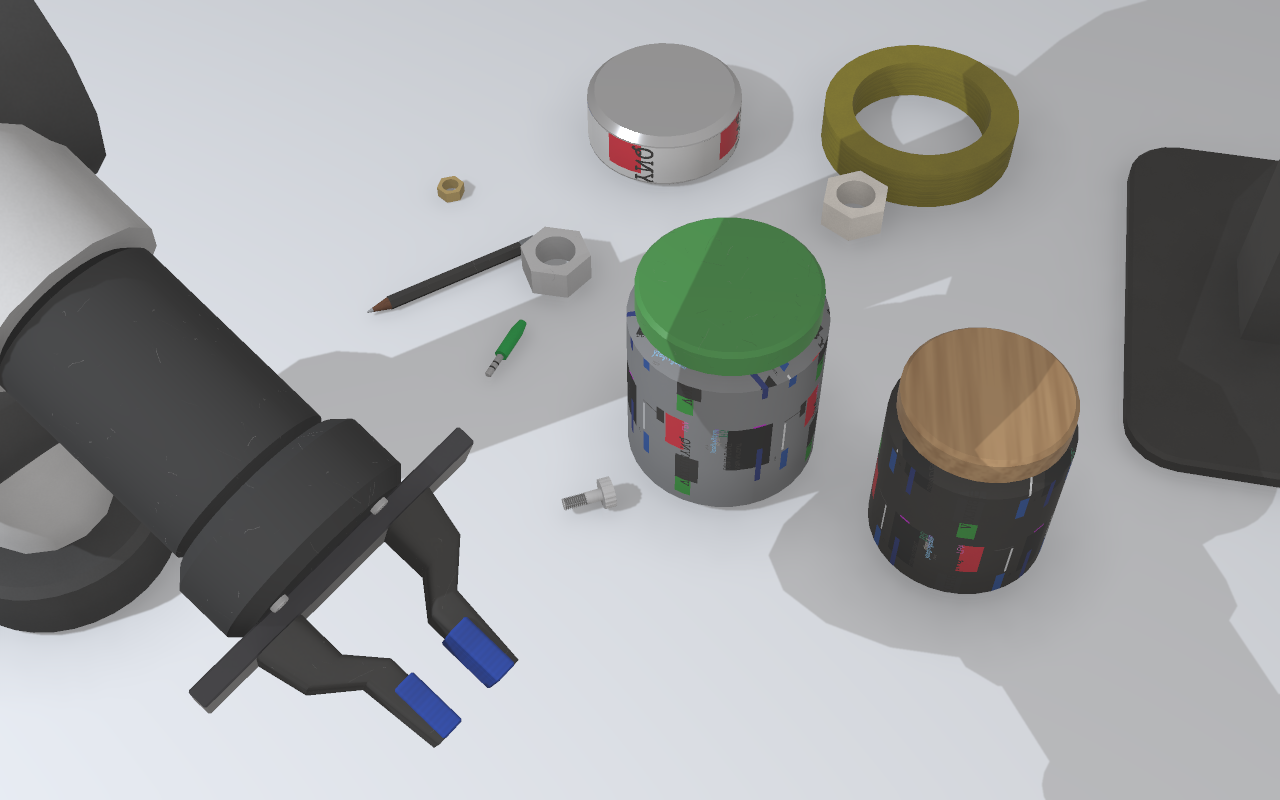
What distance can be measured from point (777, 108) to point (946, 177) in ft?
0.385

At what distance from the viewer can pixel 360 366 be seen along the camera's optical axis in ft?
2.591

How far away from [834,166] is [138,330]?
55.3 centimetres

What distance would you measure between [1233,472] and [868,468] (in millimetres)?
169

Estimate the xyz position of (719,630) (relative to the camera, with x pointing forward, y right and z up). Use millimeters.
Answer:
(696, 35, -101)

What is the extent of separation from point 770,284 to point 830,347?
131 mm

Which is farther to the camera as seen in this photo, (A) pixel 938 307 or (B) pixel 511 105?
(B) pixel 511 105

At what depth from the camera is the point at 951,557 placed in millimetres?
679

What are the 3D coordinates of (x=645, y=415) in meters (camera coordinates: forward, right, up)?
(0.705, 0.002, -0.007)

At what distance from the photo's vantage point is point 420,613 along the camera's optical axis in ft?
2.302

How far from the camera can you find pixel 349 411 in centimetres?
77.2

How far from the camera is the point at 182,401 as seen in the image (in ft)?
1.250

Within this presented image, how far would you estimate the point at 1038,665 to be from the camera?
2.246 feet

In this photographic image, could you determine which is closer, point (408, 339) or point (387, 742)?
point (387, 742)

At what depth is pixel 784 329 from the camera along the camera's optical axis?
0.659 metres

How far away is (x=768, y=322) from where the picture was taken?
66.1 cm

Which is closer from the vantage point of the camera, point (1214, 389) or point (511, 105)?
point (1214, 389)
